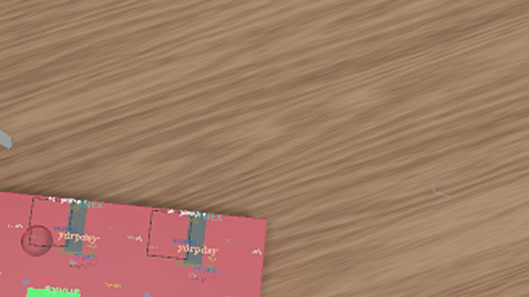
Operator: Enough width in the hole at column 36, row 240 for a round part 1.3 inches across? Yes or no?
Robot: No
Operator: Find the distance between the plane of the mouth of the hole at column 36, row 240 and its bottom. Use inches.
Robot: 0.2
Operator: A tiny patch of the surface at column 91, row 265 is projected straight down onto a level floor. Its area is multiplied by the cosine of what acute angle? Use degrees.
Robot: 0
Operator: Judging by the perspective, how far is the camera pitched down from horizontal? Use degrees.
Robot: 74
